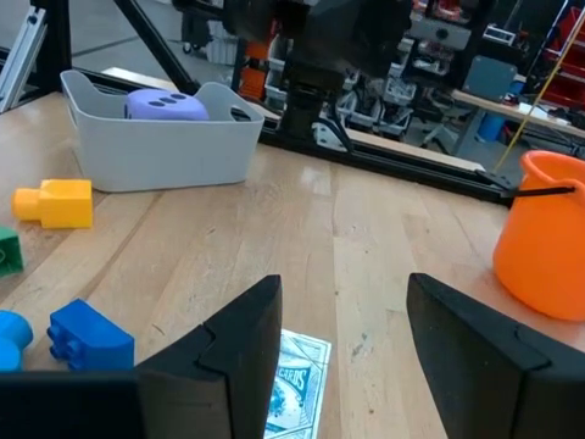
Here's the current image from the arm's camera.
Query: Which sits closer to the camera, the point at (339, 392) or the point at (357, 121), in this frame? Answer in JSON.
Result: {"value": "point at (339, 392)"}
Query: I want to know how far the point at (48, 117) is from the camera. In centimeters, please. Answer in JSON.
Result: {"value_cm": 51.2}
Query: is the point at (322, 345) further away than 40 centimeters from cam
Answer in JSON.
Result: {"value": false}
